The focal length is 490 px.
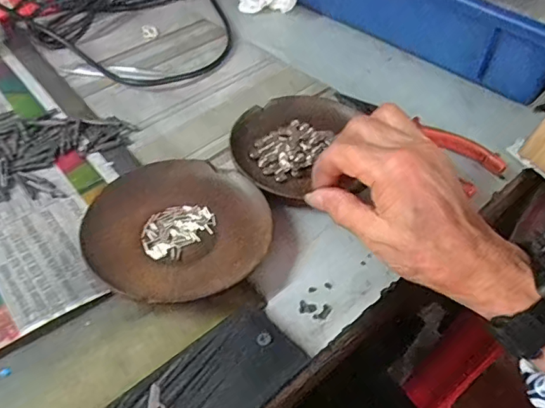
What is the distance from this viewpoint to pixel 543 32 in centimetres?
37.8

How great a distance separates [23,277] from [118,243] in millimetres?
58

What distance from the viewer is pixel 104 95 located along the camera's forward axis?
42.4 centimetres

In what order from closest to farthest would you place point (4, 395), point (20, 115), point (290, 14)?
point (4, 395)
point (20, 115)
point (290, 14)

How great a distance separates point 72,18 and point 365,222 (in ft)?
1.321

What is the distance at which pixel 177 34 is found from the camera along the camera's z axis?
502 millimetres

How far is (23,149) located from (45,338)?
16.5 cm

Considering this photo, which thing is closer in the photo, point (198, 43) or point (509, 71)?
point (509, 71)

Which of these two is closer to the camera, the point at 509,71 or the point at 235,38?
the point at 509,71

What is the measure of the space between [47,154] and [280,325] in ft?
0.726

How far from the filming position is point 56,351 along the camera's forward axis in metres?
0.263

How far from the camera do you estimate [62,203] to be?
33.7 centimetres

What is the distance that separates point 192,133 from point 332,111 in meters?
0.116

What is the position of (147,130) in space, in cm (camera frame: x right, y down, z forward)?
(-10.1, -6.0, 39.6)

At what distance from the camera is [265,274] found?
11.84 inches

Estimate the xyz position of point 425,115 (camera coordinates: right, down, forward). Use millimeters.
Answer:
(137, -79, 440)

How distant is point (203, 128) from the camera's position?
1.323 ft

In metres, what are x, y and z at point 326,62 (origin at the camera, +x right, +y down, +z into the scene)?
(0.053, -0.140, 0.485)

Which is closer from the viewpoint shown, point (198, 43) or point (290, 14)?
point (198, 43)

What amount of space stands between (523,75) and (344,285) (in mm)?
258

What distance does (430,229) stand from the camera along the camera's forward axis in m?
0.258

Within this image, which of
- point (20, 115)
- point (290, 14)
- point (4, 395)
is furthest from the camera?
point (290, 14)

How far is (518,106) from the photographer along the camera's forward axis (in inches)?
17.16
